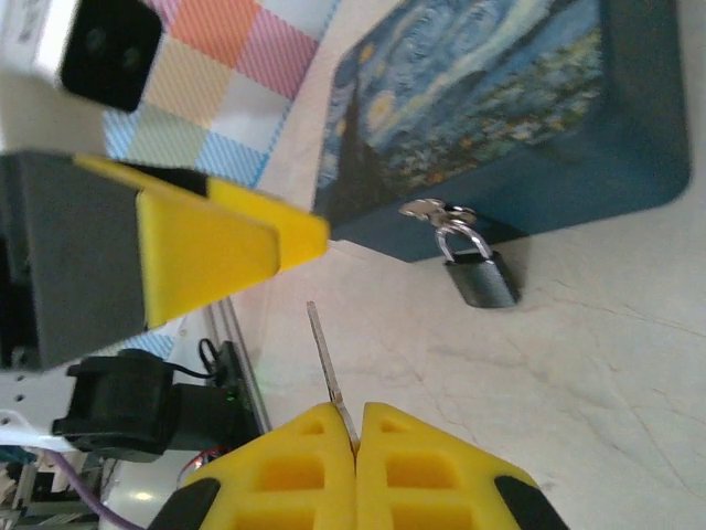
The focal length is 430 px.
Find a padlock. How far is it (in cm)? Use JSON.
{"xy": [481, 276], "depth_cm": 21.0}
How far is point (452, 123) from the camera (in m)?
0.18
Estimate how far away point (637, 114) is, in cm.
13.6
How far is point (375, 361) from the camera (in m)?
0.29
